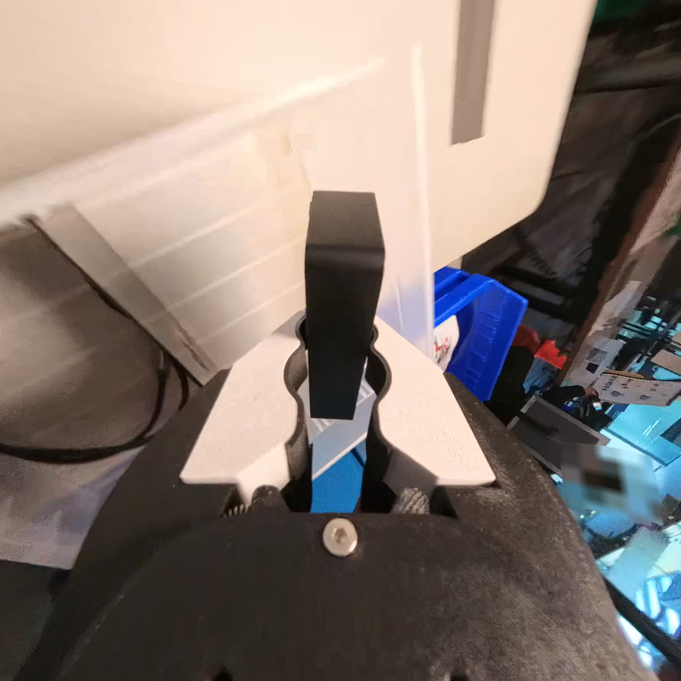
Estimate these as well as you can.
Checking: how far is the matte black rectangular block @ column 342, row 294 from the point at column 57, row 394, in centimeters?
21.0 cm
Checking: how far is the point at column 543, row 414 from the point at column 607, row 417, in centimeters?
380.4 cm
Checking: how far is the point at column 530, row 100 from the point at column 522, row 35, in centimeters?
5.8 cm
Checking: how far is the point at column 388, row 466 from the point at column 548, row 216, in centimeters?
284.6 cm
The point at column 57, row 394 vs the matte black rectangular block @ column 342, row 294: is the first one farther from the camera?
yep
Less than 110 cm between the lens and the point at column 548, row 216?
nope
